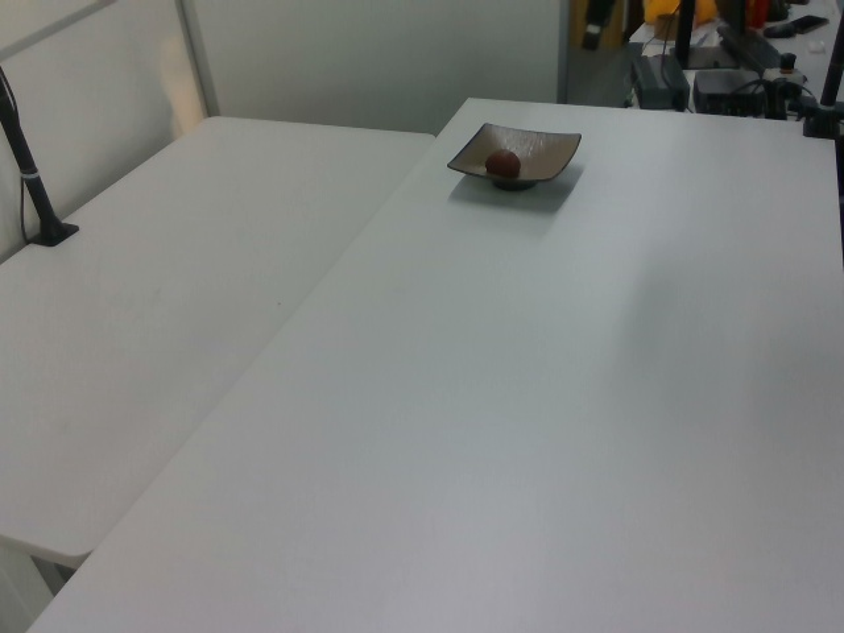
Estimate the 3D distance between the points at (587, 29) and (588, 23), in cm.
0.9
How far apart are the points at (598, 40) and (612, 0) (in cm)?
5.2
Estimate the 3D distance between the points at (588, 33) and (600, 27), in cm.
1.7
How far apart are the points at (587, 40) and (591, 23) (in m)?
0.024
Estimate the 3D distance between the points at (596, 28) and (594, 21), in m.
0.020
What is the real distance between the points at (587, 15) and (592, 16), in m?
0.007
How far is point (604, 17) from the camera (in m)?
1.038
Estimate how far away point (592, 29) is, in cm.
107.2
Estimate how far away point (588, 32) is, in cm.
107.4
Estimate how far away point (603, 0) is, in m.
1.028
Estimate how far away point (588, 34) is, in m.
1.076
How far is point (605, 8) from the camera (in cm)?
103.2
